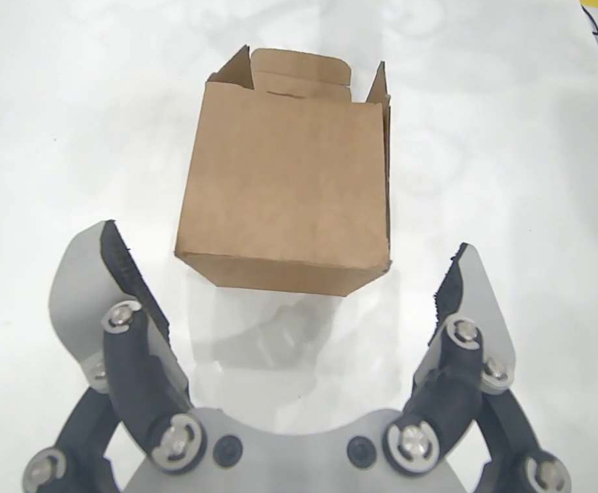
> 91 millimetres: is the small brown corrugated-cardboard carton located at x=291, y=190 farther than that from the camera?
yes
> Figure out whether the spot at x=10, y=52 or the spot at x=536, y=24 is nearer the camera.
spot at x=10, y=52
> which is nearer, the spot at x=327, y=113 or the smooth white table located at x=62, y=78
spot at x=327, y=113
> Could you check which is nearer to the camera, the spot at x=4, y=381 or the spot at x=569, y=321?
spot at x=4, y=381
